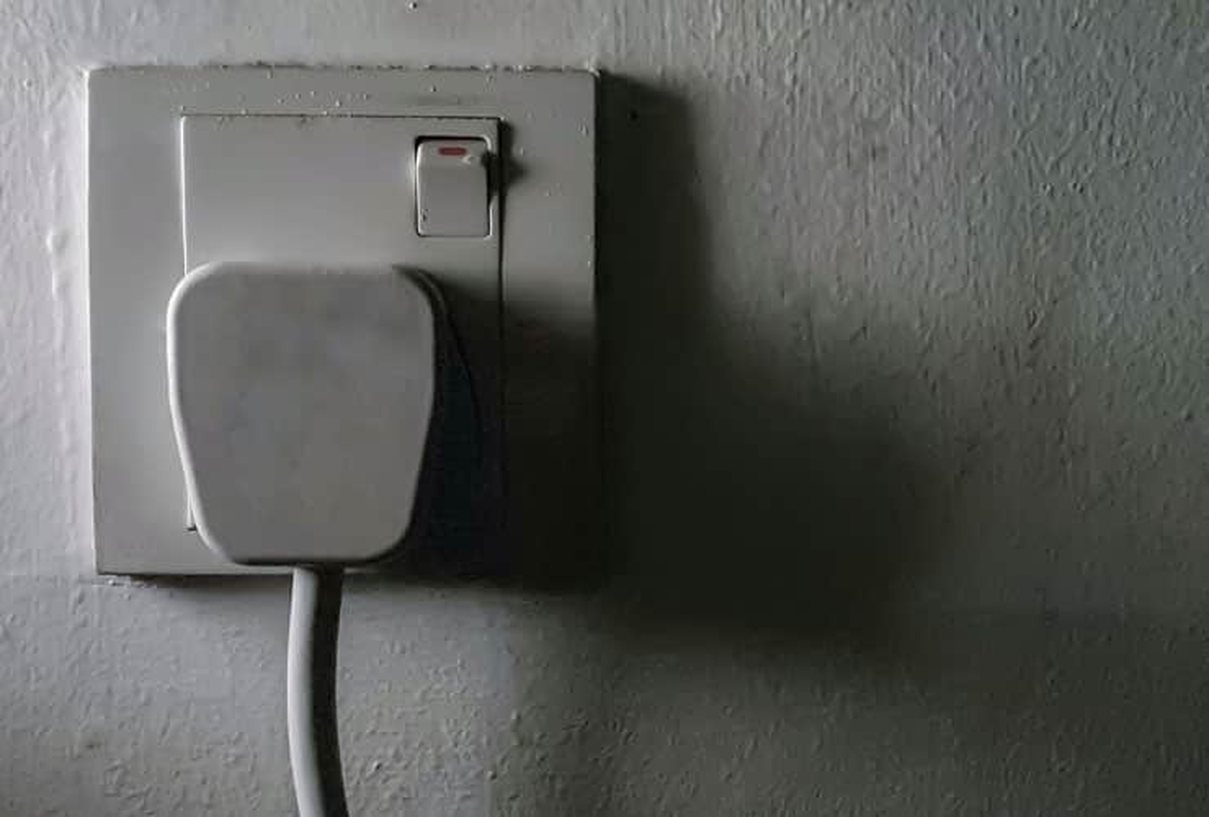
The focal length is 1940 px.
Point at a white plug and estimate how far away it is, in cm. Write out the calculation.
Position in the image: (303, 407)
Edge pixels: (299, 267), (306, 561)
Span in the image = √((306 - 299)² + (561 - 267)²) = 294 px
Physical span ≈ 4.8 cm
Depth = focal length · physical span / span in the image = 1940 · 4.8 / 294 = 31.7 cm
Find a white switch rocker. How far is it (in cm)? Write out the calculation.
Position in the image: (451, 188)
Edge pixels: (448, 139), (455, 237)
Span in the image = √((455 - 448)² + (237 - 139)²) = 98 px
Physical span ≈ 1.7 cm
Depth = focal length · physical span / span in the image = 1940 · 1.7 / 98 = 33.7 cm
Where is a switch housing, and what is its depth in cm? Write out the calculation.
Position in the image: (343, 213)
Edge pixels: (89, 257), (593, 262)
Span in the image = √((593 - 89)² + (262 - 257)²) = 504 px
Physical span ≈ 8.8 cm
Depth = focal length · physical span / span in the image = 1940 · 8.8 / 504 = 33.9 cm
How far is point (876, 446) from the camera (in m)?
0.359
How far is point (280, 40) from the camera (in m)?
0.344
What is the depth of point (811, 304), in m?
0.355
